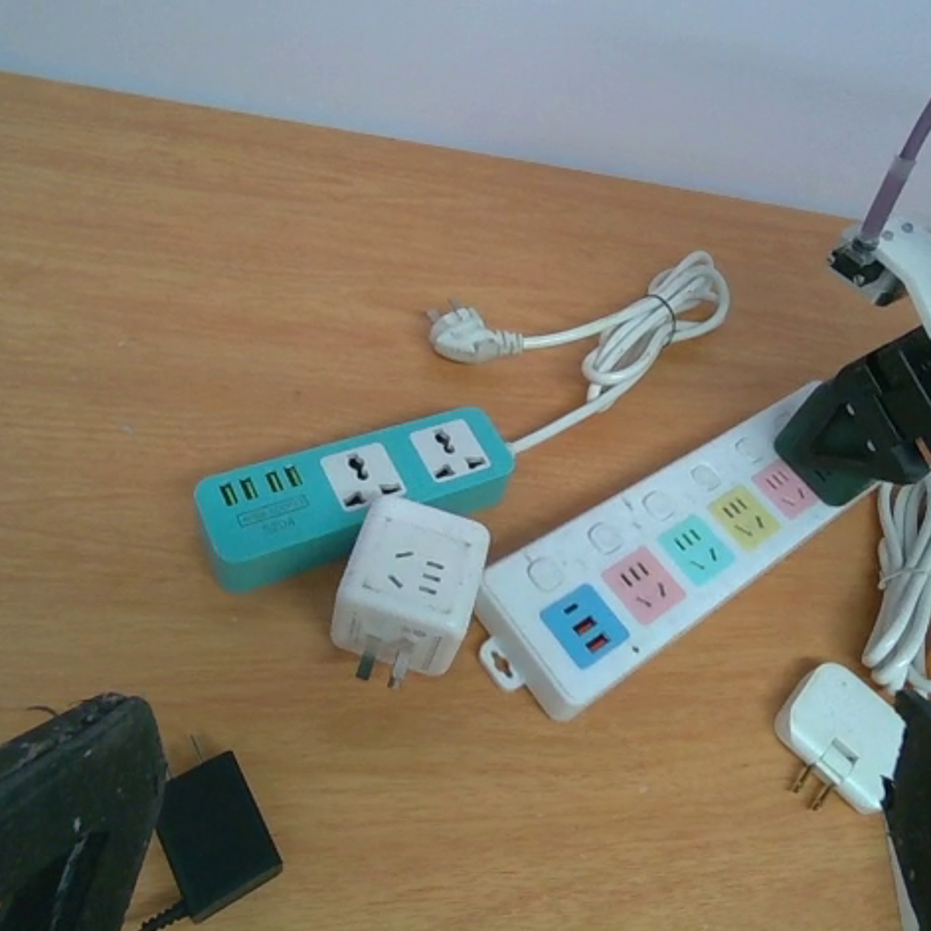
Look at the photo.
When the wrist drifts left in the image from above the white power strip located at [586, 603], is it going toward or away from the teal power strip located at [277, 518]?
toward
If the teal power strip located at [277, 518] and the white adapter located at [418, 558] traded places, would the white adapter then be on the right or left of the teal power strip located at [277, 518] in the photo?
left
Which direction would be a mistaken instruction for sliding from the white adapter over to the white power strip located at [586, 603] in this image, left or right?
left
